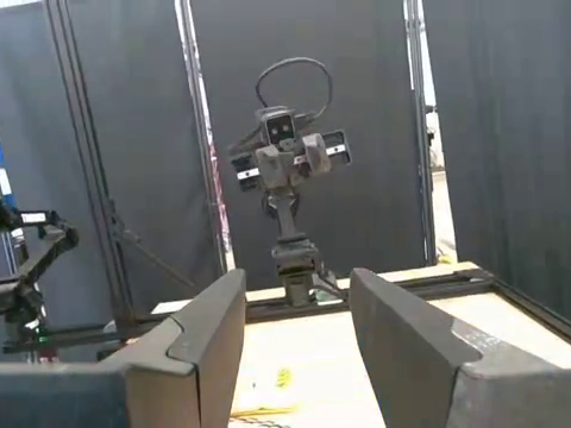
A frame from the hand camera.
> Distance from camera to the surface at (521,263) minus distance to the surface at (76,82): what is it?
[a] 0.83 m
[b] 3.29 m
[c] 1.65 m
a
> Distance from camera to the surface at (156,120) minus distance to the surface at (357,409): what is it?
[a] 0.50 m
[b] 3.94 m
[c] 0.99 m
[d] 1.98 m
c
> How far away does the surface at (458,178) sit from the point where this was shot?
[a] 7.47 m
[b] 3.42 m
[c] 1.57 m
c
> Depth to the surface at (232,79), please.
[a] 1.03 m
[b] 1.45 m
b
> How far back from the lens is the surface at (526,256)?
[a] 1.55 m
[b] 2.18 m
a
